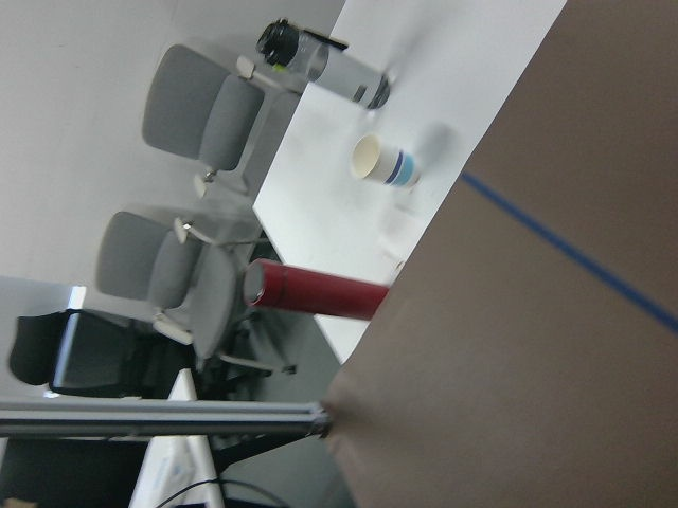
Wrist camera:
Please report the distance between the lens and the paper cup located at (384, 163). Give it in cm. A rough figure will do. Reply in plain English.
Answer:
Looking through the camera, the paper cup located at (384, 163) is about 75 centimeters away.
Does the point at (641, 128) appear closer to the camera than the point at (358, 463) in this picture?
Answer:
yes
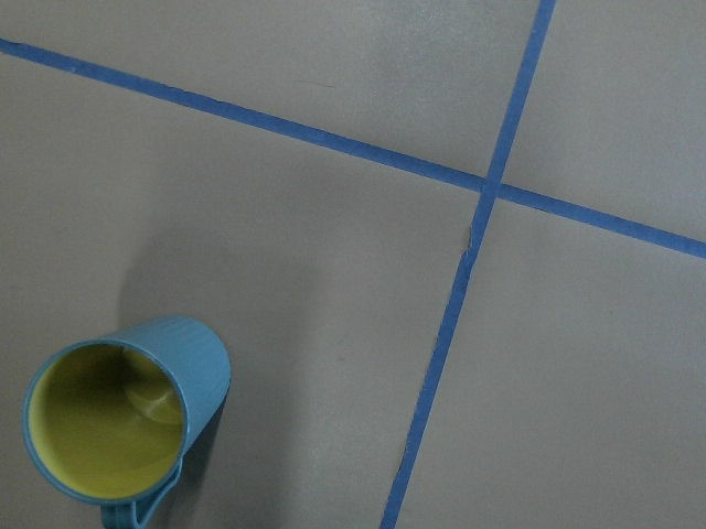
Please report the distance between the lens and the cup located at (119, 423). Give it in cm. A rough figure will do. Reply in plain English.
Answer:
Looking through the camera, the cup located at (119, 423) is about 31 centimeters away.
